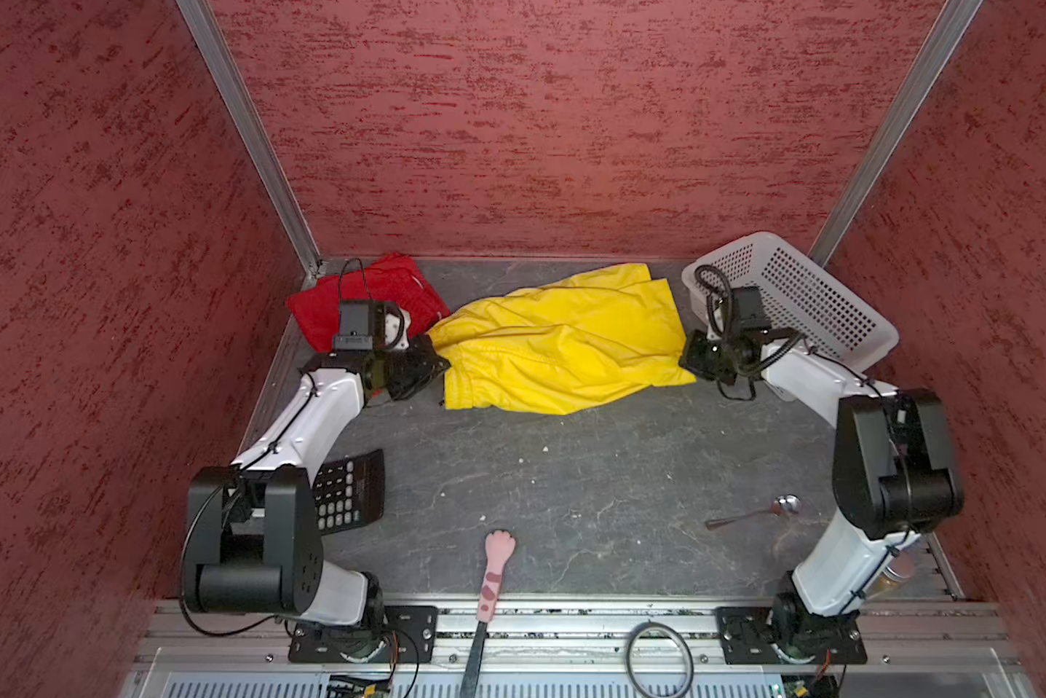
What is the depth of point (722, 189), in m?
1.12
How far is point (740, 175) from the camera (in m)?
1.10
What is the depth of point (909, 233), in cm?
98.3
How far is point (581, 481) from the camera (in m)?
0.90
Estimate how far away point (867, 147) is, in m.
1.05
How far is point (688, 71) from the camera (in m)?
0.92
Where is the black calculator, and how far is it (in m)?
(364, 491), 0.860 m
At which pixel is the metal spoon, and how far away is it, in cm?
(785, 506), 85.4 cm
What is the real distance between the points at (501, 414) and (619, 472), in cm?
23.4
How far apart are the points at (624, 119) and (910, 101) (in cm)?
51.5
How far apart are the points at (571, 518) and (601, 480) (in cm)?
8.5
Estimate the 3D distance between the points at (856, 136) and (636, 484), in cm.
79.5
